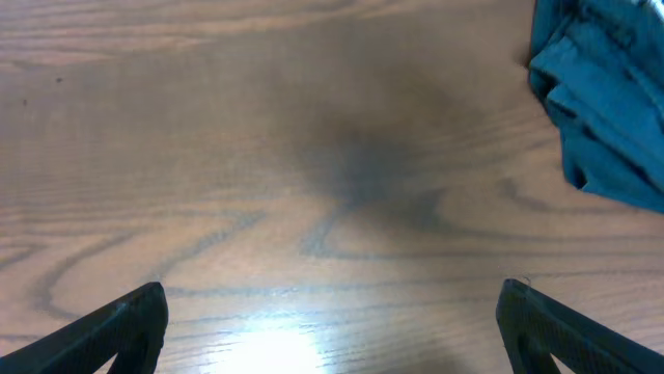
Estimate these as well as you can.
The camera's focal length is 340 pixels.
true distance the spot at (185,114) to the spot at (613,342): 330 mm
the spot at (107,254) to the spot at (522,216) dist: 356 mm
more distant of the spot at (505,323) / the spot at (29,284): the spot at (29,284)
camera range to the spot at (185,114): 316 mm
